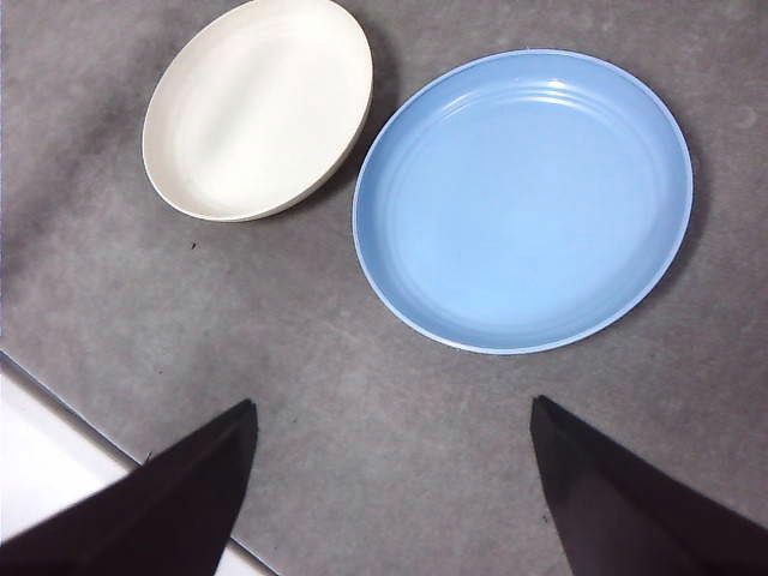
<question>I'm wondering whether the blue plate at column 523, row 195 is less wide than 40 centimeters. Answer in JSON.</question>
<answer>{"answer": true}</answer>
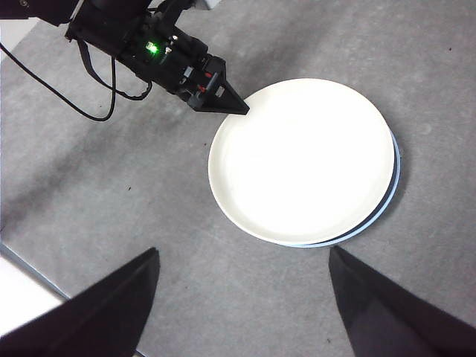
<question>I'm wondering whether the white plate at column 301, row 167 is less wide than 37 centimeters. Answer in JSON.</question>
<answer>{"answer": true}</answer>
